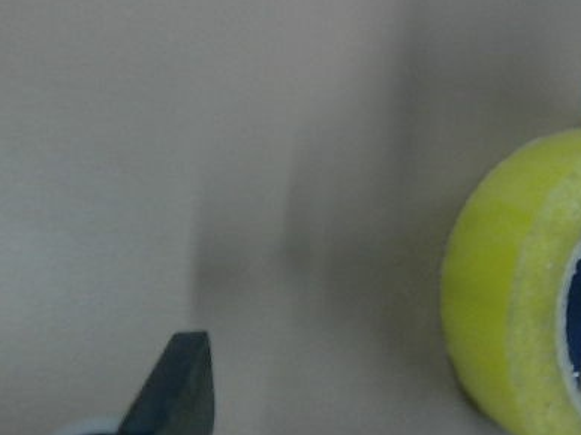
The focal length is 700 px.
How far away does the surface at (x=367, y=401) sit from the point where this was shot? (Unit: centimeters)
Around 22.1 cm.
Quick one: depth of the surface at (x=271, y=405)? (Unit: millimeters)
Around 217 mm.
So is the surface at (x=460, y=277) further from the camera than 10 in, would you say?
No.
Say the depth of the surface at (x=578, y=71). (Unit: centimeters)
Around 22.5 cm.
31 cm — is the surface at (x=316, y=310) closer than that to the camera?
Yes.
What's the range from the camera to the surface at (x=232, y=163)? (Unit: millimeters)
Around 212 mm.
